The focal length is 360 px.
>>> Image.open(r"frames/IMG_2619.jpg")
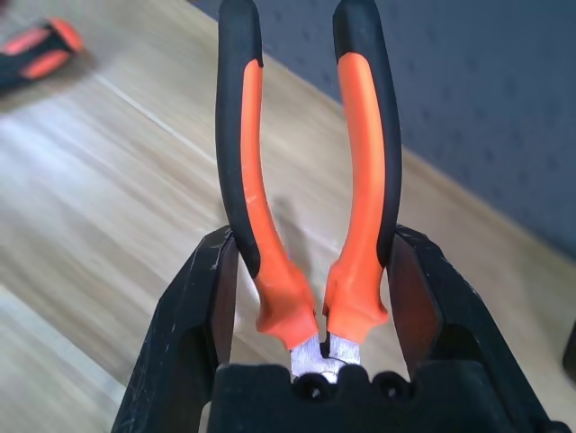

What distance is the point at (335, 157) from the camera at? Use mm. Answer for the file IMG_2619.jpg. 254
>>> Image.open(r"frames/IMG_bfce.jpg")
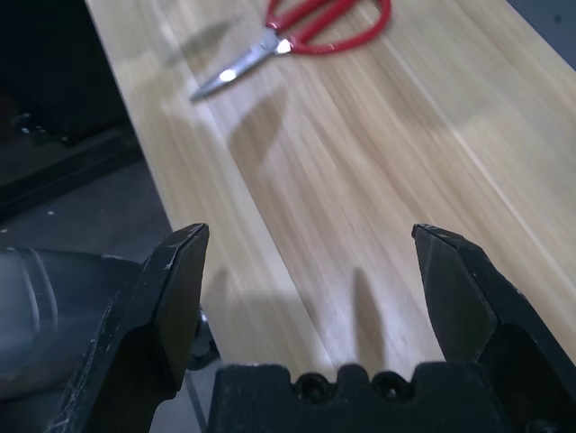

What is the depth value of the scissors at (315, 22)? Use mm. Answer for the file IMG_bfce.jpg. 264
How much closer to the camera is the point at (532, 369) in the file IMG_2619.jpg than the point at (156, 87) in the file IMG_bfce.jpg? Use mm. 35
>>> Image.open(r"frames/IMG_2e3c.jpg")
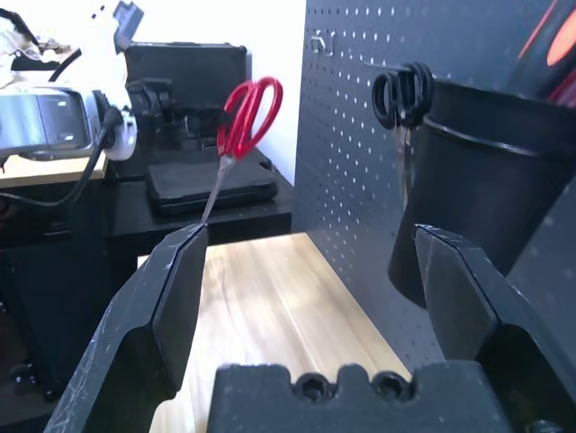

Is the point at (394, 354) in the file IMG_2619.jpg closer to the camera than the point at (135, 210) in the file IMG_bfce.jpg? Yes.
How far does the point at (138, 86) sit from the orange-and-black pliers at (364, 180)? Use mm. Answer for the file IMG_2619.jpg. 216
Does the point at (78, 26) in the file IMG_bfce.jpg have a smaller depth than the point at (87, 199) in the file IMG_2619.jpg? No.
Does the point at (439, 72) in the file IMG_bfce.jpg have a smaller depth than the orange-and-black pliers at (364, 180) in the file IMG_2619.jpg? No.
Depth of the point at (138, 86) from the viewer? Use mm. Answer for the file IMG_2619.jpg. 259
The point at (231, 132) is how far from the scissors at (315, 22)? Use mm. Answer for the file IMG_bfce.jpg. 108
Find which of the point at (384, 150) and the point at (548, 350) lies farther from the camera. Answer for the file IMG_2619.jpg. point at (548, 350)
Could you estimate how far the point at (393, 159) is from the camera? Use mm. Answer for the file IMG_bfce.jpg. 224
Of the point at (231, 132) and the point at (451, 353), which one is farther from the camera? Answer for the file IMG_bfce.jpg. point at (231, 132)
